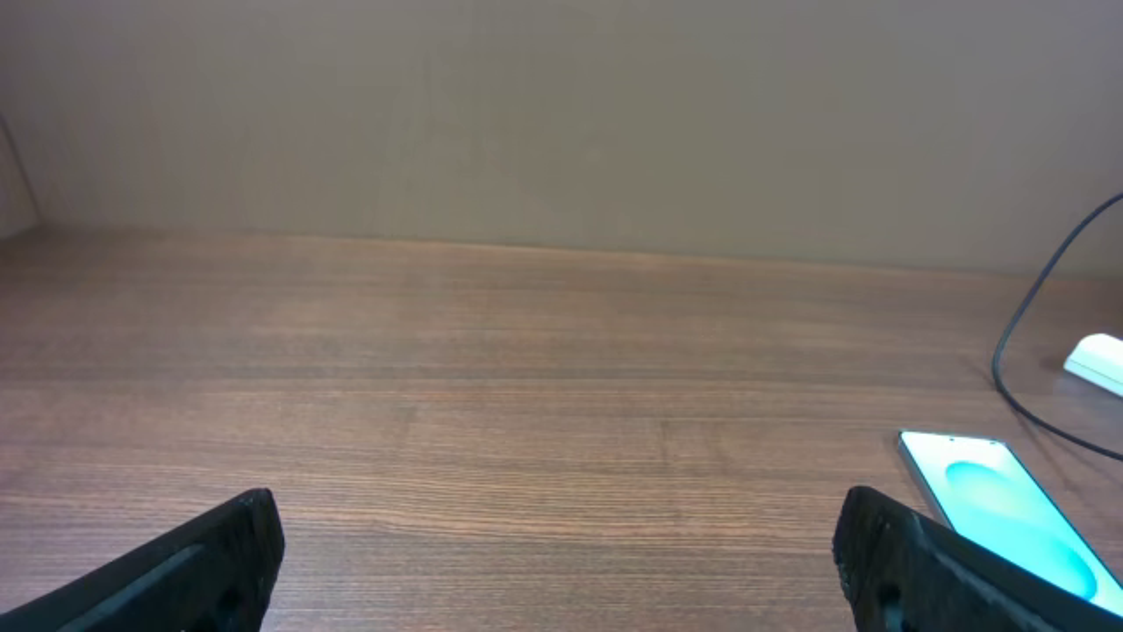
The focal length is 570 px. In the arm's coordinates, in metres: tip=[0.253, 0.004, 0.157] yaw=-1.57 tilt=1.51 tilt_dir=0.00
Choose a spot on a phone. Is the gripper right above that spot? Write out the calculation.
Phone: at (1013, 515)
Spot straight below the gripper: below the image
Error right in the image ≈ 0.271 m
Error up in the image ≈ 0.162 m
Image right, in the arm's axes = (cos(yaw), sin(yaw)) = (cos(-1.57), sin(-1.57)) = (0.001, -1.000)
Image up, in the arm's axes = (-sin(yaw), cos(yaw)) = (1.000, 0.001)
Move = error right × image right + error up × image up = 0.271 × (0.001, -1.000) + 0.162 × (1.000, 0.001) = (0.162, -0.271) m
Target = tip + move = (0.253, 0.004) + (0.162, -0.271) = (0.415, -0.267) m
Length of the move = √(0.162² + (-0.271)²) = 0.316 m
Lined up (within 0.02 m)? 0.316 ≥ 0.02, so no
